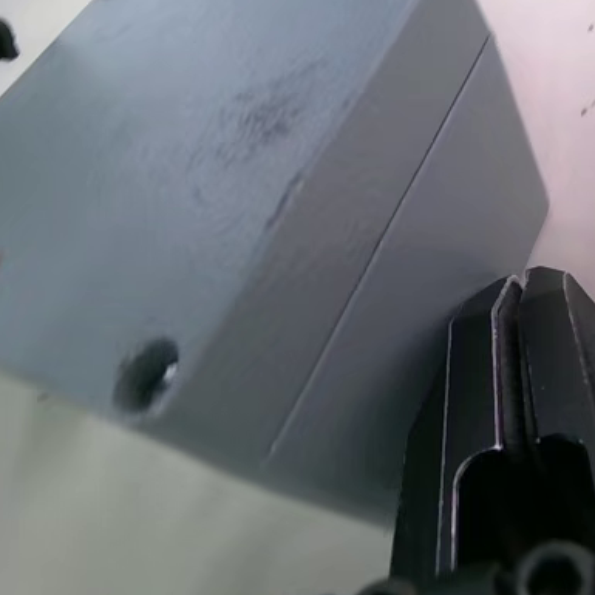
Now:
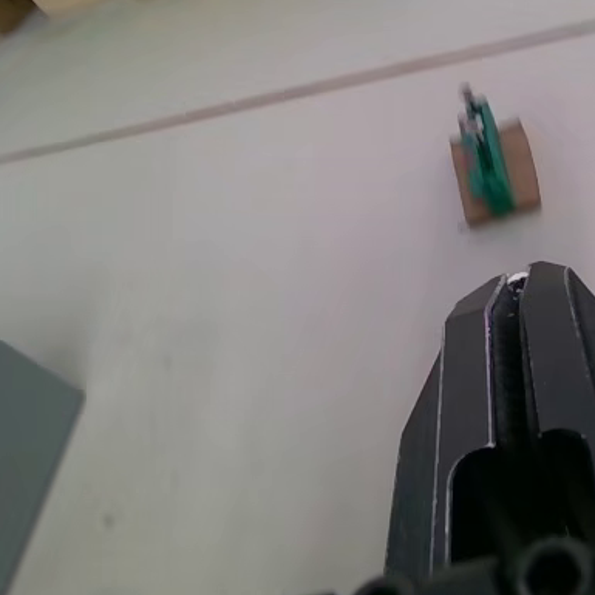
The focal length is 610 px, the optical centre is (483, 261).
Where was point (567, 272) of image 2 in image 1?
on the gripper
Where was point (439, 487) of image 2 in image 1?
on the gripper
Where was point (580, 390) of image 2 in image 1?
on the gripper
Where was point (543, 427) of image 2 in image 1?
on the gripper
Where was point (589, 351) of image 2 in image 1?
on the gripper
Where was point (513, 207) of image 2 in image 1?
out of view
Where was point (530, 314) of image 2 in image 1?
on the gripper
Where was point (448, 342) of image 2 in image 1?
on the gripper
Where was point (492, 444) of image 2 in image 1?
on the gripper
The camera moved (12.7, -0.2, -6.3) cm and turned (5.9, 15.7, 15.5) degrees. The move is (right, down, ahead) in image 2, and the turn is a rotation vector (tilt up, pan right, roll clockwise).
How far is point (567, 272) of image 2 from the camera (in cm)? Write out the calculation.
Match in image 1: it moves with the camera, so can't triangulate
Depth ≈ 8.6 cm
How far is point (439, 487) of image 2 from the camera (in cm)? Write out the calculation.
Match in image 1: it moves with the camera, so can't triangulate
Depth ≈ 6.2 cm
